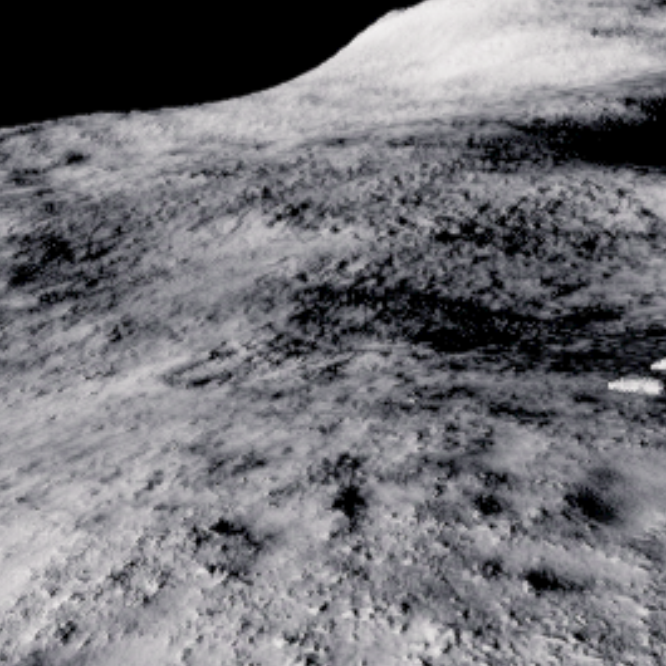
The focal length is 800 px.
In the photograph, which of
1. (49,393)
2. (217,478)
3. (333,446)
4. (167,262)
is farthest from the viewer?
(167,262)

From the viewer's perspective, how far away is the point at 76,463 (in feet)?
38.3

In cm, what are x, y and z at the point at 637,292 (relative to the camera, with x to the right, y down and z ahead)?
(1053, -159, 2894)

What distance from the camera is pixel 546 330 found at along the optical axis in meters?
22.0

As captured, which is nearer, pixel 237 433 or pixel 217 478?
pixel 217 478

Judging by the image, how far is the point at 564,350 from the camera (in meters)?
16.6

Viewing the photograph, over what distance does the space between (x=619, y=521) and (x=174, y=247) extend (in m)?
51.4

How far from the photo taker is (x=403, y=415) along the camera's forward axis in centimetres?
1055

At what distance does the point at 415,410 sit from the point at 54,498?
15.0ft

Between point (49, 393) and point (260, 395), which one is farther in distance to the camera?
point (49, 393)

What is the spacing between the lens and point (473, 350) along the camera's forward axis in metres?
18.8

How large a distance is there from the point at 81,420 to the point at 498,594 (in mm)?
12833

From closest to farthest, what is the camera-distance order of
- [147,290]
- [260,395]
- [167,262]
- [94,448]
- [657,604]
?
[657,604] → [94,448] → [260,395] → [147,290] → [167,262]

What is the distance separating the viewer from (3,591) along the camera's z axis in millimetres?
6657

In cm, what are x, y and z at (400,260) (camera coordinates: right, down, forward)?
(333, -389, 4107)

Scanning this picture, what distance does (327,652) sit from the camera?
4.66 metres

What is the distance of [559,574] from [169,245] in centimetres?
5315

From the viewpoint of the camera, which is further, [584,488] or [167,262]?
[167,262]

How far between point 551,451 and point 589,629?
3392 mm

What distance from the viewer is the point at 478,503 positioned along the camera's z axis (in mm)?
6575

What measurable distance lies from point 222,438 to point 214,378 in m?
8.73

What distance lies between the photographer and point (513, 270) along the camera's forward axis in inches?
1416

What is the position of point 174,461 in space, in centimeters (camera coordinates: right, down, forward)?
(-201, 153, 1028)
